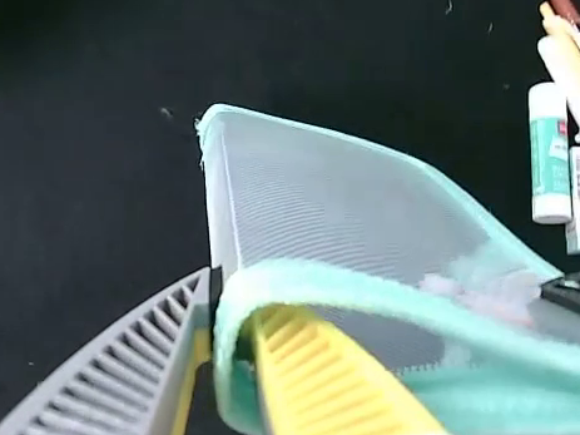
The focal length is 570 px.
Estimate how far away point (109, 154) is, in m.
0.38
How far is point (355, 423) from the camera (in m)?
0.08
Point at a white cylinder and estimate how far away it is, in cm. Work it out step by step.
Pixel: (546, 99)
Opposite edges: (547, 82), (552, 223)
Apparent span = √((552 - 547)² + (223 - 82)²) = 141 px
Actual span ≈ 9.1 cm
Depth = focal length · actual span / apparent span = 570 · 9.1 / 141 = 36.8 cm
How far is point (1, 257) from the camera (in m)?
0.36
